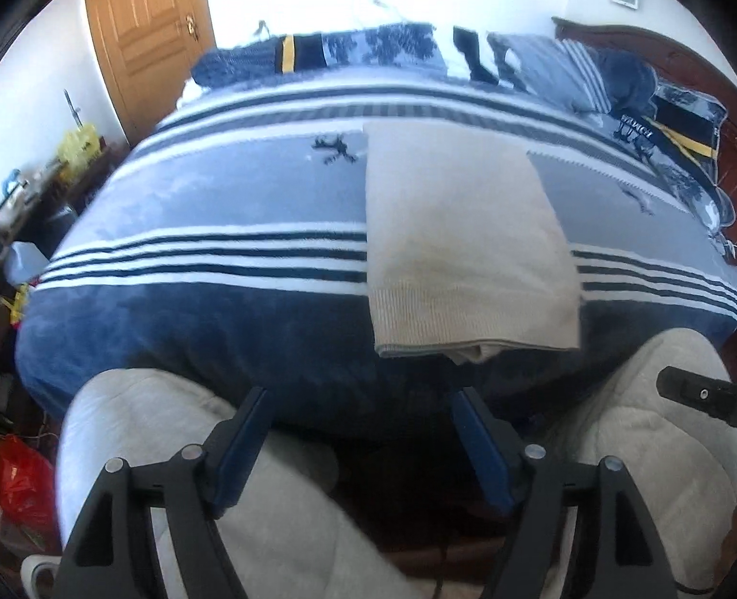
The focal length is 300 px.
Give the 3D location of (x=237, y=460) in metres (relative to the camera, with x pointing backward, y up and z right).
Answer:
(-0.071, -0.047, -0.038)

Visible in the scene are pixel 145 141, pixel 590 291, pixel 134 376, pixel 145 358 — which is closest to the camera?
pixel 134 376

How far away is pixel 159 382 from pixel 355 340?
16.2 cm

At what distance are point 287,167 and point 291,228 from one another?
13.7cm

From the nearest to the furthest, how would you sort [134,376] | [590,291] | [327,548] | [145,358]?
1. [327,548]
2. [134,376]
3. [145,358]
4. [590,291]

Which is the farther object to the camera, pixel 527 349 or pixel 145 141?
pixel 145 141

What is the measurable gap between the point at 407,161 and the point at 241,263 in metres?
0.213

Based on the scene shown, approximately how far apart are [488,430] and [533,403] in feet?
0.913

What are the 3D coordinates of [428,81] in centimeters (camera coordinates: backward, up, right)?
(-68.0, 63.8, 17.7)

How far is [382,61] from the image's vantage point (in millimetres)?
785

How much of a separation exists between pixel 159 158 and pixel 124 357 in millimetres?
487

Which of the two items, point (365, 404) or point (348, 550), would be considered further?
point (365, 404)

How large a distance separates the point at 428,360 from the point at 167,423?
20.8 cm

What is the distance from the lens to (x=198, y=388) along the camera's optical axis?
0.188 meters

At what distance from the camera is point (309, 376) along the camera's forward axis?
24.3 centimetres

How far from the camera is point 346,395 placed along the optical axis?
25.0cm

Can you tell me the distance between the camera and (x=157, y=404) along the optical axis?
0.149 metres

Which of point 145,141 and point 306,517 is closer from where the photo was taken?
point 306,517

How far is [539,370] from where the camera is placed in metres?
0.265

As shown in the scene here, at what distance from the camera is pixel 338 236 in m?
0.301

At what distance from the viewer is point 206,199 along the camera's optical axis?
0.349 metres

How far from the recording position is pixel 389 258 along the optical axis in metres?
0.252

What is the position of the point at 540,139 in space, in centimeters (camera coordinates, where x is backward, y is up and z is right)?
(-48.8, 34.9, 37.0)
